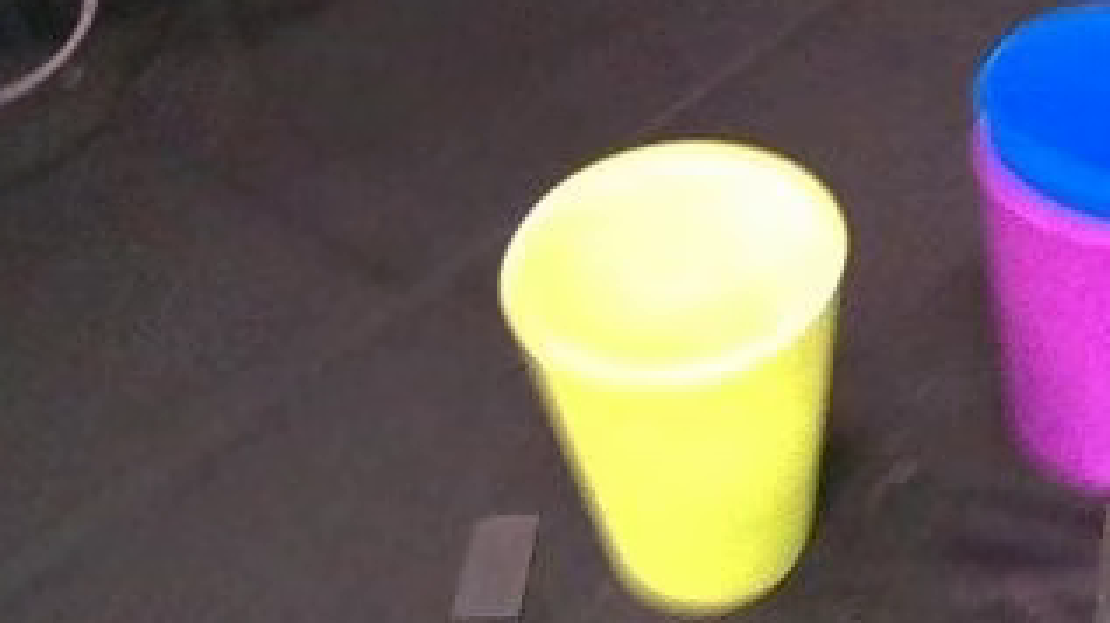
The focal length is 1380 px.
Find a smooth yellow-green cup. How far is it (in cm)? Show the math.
Position in the image: (670, 281)
Endpoints: (632, 590), (688, 142)
Size in the image = √((688 - 632)² + (590 - 142)²) = 451 px
Real size ≈ 9.8 cm
Distance from the camera = focal length × real size / size in the image = 1380 × 9.8 / 451 = 30.0 cm
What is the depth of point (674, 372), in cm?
23.3
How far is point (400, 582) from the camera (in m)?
0.302
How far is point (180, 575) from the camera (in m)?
0.307
